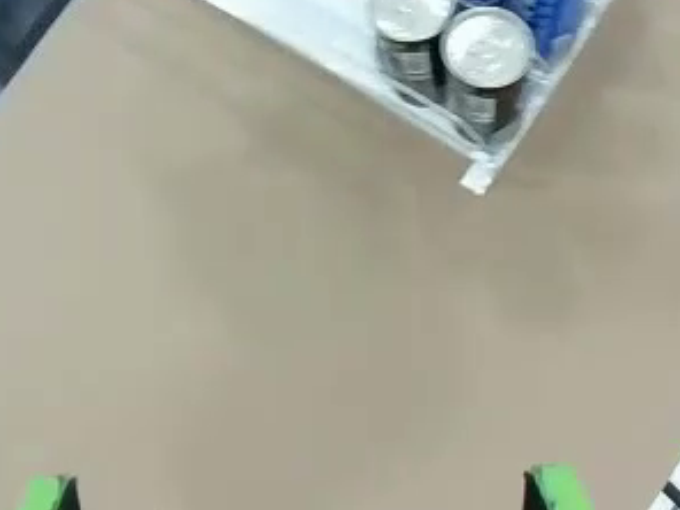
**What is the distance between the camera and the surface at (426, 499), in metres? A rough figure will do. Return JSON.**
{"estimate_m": 0.55}

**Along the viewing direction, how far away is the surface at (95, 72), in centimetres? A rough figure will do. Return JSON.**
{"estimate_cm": 64}

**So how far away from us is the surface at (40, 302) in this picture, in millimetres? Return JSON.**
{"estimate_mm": 611}

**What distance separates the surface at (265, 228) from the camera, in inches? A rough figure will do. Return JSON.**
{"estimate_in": 23}

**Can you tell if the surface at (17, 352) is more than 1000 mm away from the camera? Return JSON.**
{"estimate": false}

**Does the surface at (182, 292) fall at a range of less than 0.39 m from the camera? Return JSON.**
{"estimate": false}

